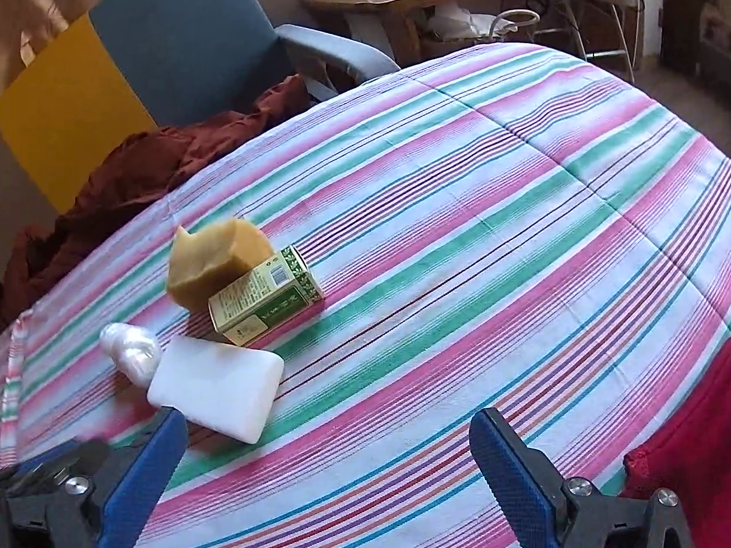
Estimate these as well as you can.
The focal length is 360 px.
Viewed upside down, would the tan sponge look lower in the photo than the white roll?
Yes.
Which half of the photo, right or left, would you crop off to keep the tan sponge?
Right.
